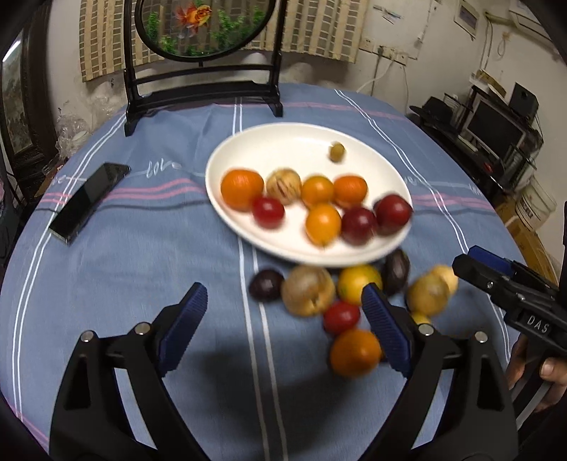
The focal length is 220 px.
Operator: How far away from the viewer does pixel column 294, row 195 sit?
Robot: 23.0 cm
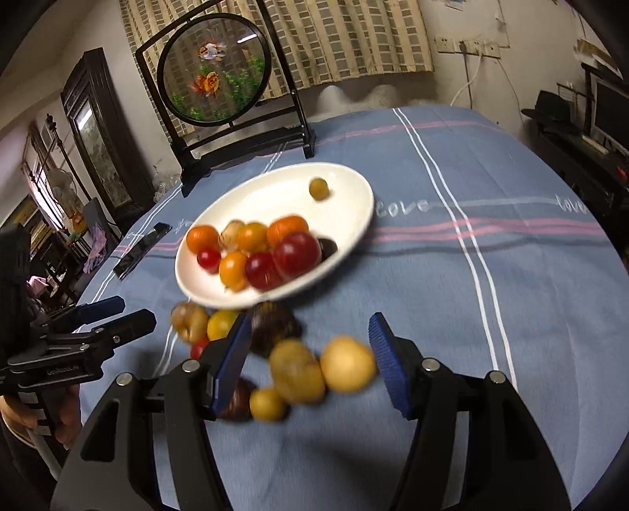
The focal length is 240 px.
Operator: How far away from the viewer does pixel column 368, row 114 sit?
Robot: 55.4 cm
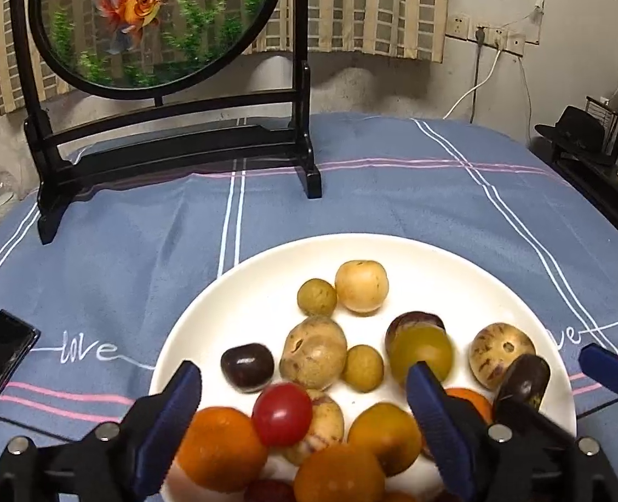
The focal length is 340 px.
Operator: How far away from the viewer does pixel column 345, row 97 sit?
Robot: 99.8 cm
